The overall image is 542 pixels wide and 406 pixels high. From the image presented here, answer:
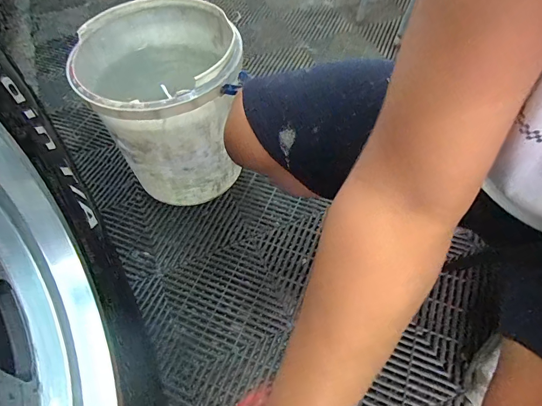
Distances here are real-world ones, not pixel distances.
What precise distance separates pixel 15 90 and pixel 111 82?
330 mm

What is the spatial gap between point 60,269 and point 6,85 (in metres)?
0.23

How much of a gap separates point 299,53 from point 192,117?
70.8 centimetres

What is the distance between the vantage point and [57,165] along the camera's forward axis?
478mm

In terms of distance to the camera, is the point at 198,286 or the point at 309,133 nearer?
the point at 309,133

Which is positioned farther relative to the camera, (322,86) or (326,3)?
(326,3)

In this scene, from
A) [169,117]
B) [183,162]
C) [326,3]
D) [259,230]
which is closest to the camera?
[169,117]

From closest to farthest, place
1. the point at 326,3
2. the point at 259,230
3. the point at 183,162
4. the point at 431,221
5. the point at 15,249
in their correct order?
1. the point at 431,221
2. the point at 15,249
3. the point at 183,162
4. the point at 259,230
5. the point at 326,3

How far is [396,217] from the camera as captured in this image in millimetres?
261

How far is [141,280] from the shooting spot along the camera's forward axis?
0.71m

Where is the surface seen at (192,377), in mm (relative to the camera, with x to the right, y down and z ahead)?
(-134, 298, 599)

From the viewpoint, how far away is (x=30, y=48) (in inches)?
47.99

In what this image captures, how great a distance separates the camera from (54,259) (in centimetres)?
45.9

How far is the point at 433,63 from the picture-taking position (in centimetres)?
22.6

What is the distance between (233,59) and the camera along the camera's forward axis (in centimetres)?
60.5

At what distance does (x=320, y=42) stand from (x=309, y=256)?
2.585 feet

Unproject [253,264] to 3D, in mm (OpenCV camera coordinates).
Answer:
(-35, 125, 725)

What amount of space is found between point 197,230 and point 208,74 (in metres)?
0.34

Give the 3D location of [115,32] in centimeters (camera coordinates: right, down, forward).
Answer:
(-30.5, -33.4, 70.7)

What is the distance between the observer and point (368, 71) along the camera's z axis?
450mm

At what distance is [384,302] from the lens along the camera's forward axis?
10.28 inches

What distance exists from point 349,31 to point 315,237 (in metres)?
0.81

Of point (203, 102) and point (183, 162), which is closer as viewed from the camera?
point (203, 102)
